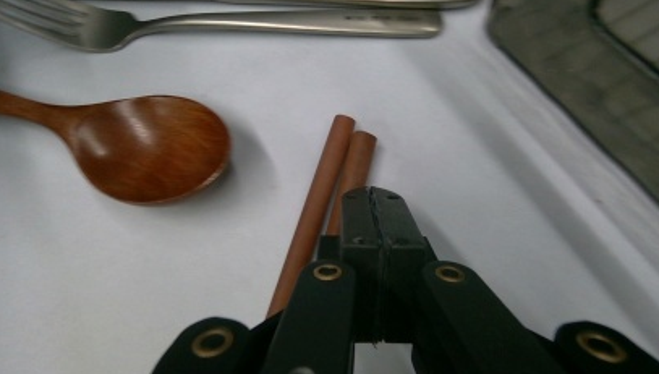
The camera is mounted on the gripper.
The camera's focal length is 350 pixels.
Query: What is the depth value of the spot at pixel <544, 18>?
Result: 104mm.
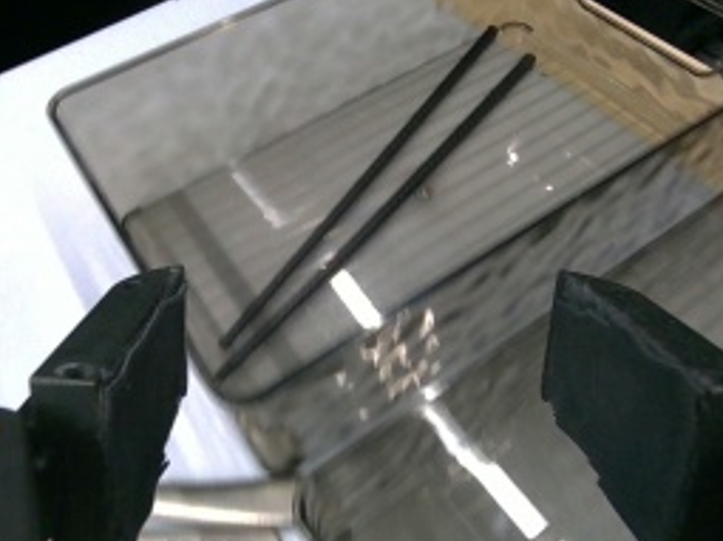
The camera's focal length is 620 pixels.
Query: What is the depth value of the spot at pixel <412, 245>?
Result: 278mm.
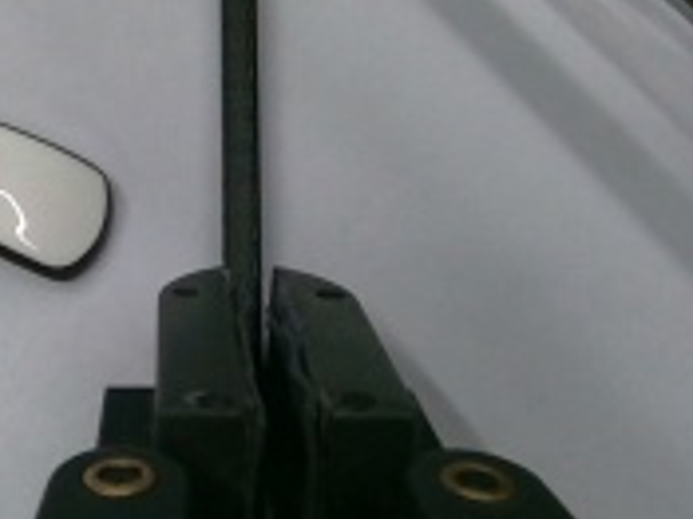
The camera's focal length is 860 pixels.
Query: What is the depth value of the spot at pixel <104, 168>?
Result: 118mm.
